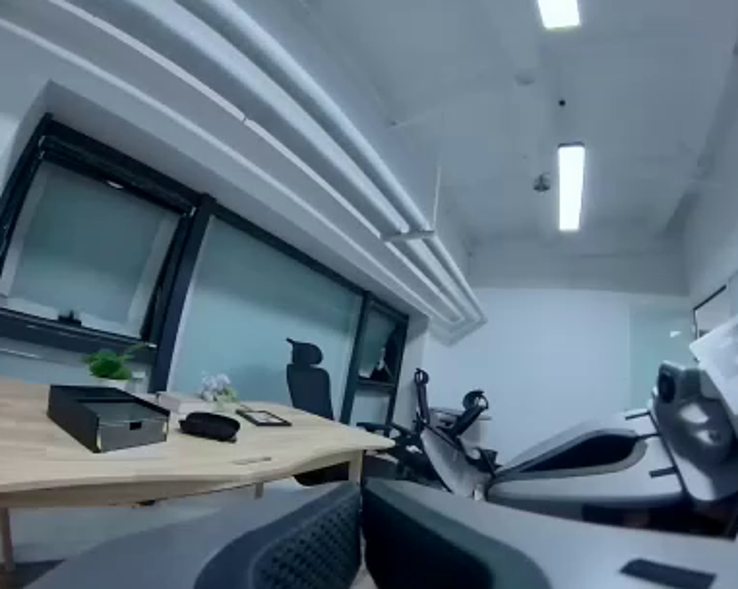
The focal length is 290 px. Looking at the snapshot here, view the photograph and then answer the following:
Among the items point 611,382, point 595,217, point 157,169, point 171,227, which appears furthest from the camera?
point 595,217

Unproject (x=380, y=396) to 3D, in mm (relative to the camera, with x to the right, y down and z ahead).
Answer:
(136, 1154, 3176)

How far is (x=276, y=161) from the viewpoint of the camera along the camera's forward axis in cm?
151.2

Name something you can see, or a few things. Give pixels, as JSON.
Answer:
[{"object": "black oval glasses case", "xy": [210, 425]}]

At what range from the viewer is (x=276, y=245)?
77.26 inches

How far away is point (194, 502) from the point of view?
1263 millimetres

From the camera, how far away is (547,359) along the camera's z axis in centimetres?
337.1

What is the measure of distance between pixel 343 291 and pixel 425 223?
1.03 metres

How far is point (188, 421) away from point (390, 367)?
2867 mm

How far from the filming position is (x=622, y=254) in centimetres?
329.8

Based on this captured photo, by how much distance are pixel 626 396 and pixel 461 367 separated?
217.2cm

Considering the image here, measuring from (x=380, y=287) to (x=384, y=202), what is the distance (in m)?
0.96

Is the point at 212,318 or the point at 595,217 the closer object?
the point at 212,318

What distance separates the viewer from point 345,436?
1040mm

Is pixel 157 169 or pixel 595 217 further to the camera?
pixel 595 217

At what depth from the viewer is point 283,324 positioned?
81.78 inches

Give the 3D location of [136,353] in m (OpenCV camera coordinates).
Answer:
(-1.131, 0.250, 1.172)

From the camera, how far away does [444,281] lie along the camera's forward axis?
2.88 metres
